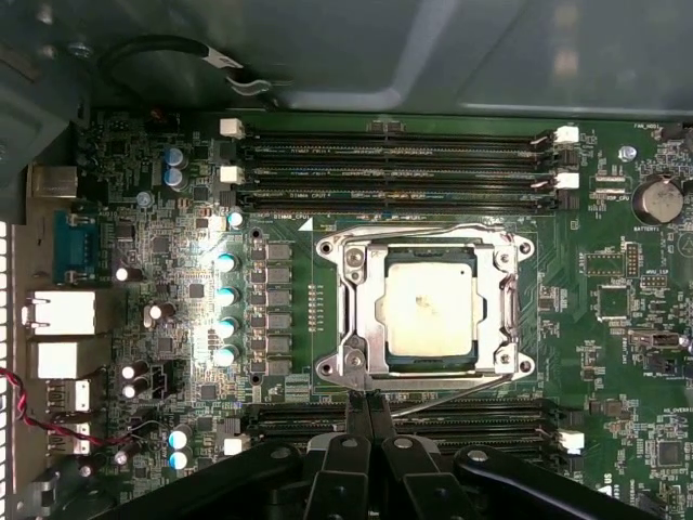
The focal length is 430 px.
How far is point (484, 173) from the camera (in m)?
0.204
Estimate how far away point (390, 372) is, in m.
0.199
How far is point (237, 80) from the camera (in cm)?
17.5
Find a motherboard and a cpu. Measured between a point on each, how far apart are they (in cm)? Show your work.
Motherboard: pixel (140, 163), depth ≈ 19.7 cm
Cpu: pixel (431, 311), depth ≈ 19.6 cm
Difference in the image plane ≈ 15.0 cm
Depth difference = 19.7 - 19.6 = 0.1 cm
Distance = √(difference in the image plane² + depth difference²) = √(15.0² + 0.1²) = 15.0 cm
